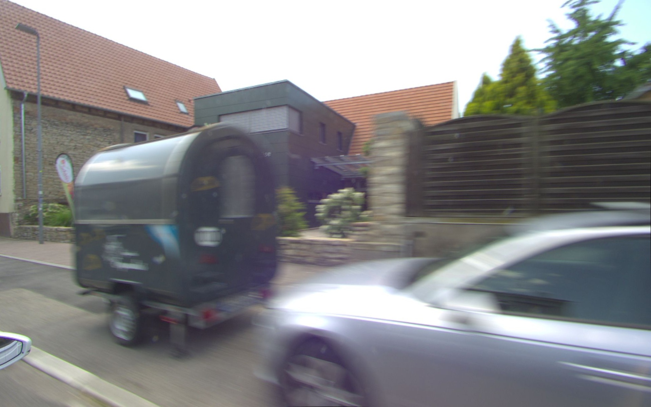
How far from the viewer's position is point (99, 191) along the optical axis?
3.87 m

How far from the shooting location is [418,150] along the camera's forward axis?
21.2 feet

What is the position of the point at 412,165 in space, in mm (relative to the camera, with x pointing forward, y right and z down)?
(6946, 1809, -892)

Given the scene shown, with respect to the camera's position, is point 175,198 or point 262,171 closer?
point 175,198

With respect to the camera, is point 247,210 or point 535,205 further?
point 535,205

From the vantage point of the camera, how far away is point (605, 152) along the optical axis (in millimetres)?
5221

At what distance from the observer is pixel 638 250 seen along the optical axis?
1593 millimetres

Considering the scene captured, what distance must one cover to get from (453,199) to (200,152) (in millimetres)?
4649

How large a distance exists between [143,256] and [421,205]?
484cm

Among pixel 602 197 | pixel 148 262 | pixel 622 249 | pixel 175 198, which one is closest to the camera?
pixel 622 249

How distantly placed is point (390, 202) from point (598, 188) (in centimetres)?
331

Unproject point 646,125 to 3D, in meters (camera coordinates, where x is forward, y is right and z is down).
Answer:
(5.05, 4.87, -1.23)

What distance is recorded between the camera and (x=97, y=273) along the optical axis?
392cm

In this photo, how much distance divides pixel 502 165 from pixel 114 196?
588 cm

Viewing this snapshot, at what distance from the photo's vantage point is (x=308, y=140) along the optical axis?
18632 mm

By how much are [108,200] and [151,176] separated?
809 millimetres

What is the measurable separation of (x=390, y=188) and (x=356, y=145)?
18.2 metres

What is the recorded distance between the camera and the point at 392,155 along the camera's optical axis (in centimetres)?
664

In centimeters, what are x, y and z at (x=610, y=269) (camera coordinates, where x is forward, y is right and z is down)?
(251, 214, 43)

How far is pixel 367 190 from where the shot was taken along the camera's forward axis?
22982 mm

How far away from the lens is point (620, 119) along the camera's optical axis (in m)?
5.18

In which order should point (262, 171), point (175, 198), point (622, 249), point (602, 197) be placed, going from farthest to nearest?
point (602, 197) > point (262, 171) > point (175, 198) > point (622, 249)

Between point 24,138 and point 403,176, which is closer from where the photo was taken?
point 403,176
